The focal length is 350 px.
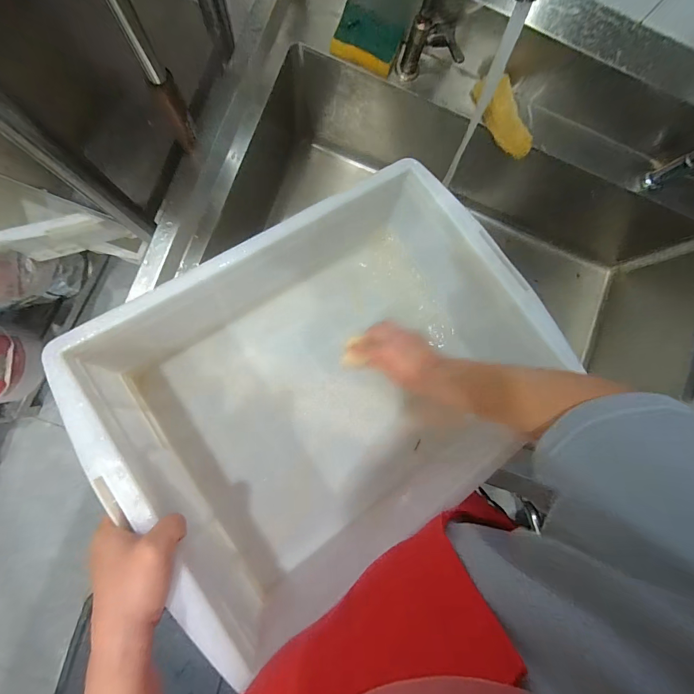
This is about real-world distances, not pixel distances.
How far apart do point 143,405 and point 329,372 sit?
10.46 inches

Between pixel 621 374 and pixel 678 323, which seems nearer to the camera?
pixel 678 323

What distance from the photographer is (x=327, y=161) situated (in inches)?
32.73

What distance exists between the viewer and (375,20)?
57.6cm

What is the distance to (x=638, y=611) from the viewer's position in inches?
6.48

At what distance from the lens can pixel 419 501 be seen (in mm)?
473

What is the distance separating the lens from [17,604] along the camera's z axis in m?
1.35

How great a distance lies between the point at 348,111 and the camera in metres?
0.69

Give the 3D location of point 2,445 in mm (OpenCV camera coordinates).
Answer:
(-1236, 353, 1247)

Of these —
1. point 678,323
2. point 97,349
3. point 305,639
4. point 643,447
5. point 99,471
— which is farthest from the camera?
point 678,323

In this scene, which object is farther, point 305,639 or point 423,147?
point 423,147

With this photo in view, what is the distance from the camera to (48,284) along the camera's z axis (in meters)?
1.06

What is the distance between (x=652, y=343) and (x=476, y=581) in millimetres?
802

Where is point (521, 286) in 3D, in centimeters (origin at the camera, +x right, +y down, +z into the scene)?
(23.1, -8.1, 46.0)

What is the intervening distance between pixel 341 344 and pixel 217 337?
18.9 centimetres

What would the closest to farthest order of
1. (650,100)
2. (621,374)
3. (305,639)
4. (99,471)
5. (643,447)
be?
(643,447)
(305,639)
(99,471)
(650,100)
(621,374)

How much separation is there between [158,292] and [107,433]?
0.498 feet

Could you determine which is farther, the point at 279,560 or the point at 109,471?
the point at 279,560

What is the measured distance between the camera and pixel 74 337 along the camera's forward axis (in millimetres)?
352

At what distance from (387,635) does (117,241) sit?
110.4cm

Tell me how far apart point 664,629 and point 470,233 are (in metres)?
0.42

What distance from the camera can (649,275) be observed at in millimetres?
790

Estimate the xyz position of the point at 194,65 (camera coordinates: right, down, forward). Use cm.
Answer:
(-33.8, -62.4, 77.1)
